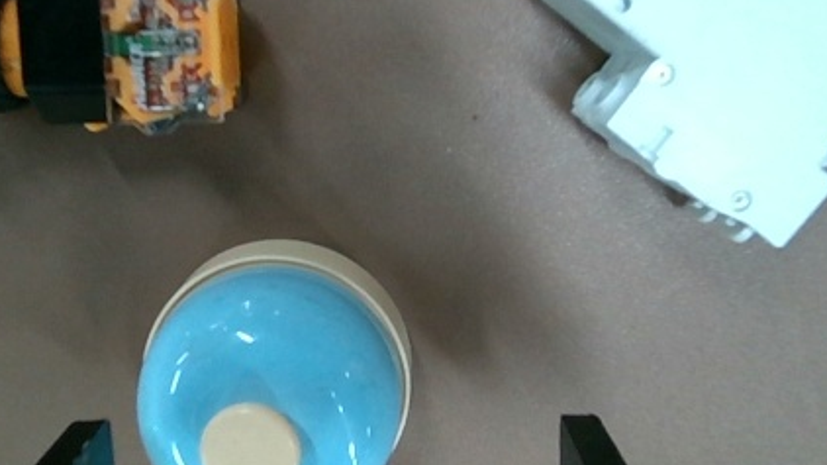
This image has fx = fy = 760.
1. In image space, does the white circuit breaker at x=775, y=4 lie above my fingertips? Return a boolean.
true
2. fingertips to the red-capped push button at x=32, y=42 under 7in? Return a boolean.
true
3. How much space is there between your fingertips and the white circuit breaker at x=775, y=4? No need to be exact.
approx 12cm
